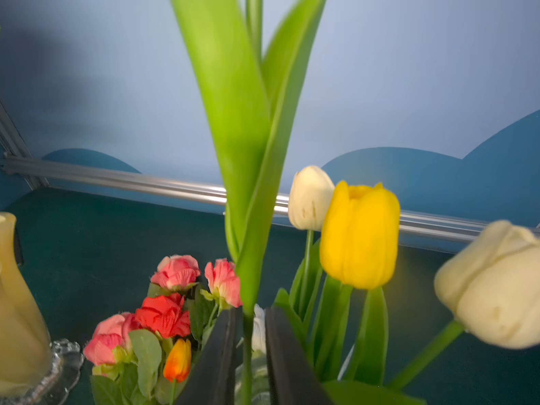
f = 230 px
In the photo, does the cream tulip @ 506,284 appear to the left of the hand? No.
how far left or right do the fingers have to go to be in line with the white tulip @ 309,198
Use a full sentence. Measured sideways from the fingers, the position of the white tulip @ 309,198 is 45 mm to the right.
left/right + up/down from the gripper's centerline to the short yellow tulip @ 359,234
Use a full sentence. Pointing the fingers straight at the short yellow tulip @ 359,234 calls for a shift of 48 mm to the right and 29 mm up.
